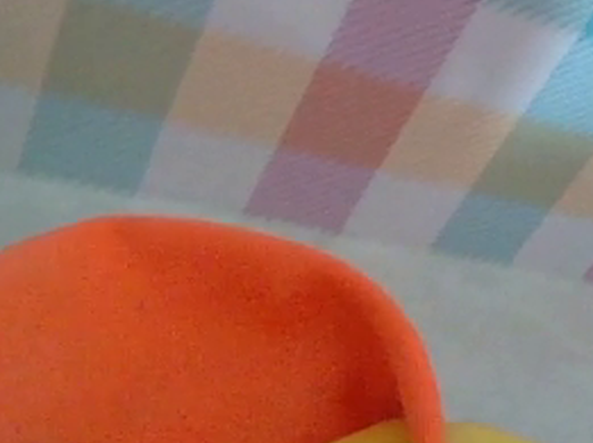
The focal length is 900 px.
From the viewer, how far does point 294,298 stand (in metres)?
0.114

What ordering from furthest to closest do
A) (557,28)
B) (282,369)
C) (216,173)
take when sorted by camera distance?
(216,173)
(557,28)
(282,369)

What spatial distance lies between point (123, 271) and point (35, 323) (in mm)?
13

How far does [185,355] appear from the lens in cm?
12.1

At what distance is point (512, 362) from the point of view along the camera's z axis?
752 mm

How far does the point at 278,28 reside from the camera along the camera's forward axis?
61.8cm

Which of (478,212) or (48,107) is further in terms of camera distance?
(478,212)

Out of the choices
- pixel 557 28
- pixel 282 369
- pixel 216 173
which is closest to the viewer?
pixel 282 369

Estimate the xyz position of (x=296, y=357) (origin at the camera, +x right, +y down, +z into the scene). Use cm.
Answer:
(0.0, 1.7, 11.6)

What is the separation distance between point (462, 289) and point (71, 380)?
27.16 inches

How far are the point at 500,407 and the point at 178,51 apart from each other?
373 millimetres

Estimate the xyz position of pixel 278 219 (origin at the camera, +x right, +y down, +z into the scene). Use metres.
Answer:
(-0.013, -0.003, 0.760)

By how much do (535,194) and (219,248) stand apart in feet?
2.261

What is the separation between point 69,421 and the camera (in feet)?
0.409

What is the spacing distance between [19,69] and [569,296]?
52.4 cm

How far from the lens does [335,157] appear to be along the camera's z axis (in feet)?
2.343

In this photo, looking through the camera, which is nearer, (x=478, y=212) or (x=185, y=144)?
(x=185, y=144)

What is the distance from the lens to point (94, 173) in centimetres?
70.3

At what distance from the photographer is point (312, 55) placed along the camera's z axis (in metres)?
0.638

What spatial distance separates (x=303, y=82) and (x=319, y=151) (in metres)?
0.071

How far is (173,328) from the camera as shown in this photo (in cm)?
12.1

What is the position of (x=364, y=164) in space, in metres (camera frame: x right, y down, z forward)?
(0.056, -0.046, 0.724)

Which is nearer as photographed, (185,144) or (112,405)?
(112,405)
